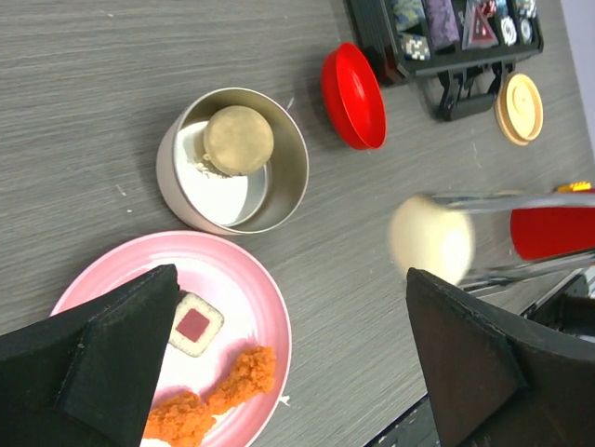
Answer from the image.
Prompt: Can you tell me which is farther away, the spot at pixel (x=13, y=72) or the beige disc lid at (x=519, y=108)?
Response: the beige disc lid at (x=519, y=108)

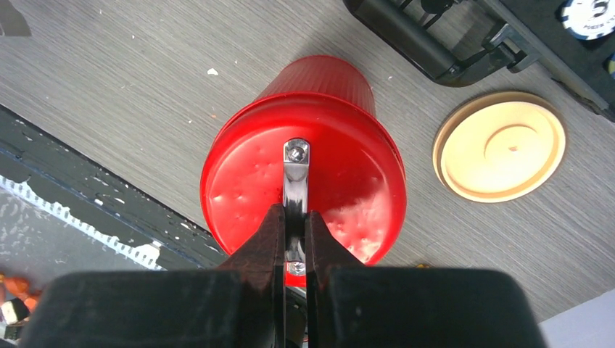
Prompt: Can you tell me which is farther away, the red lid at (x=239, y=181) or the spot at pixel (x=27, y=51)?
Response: the spot at pixel (x=27, y=51)

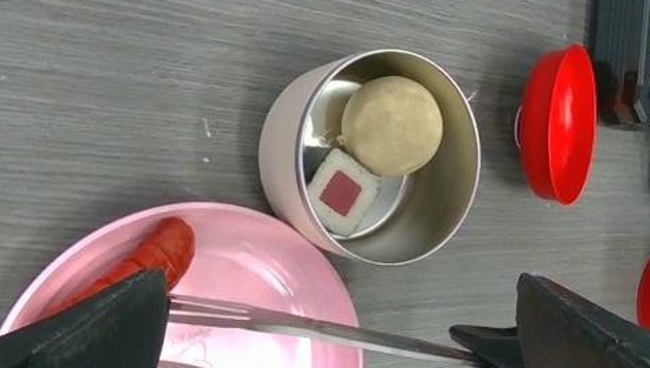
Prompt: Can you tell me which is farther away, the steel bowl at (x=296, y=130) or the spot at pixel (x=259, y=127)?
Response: the spot at pixel (x=259, y=127)

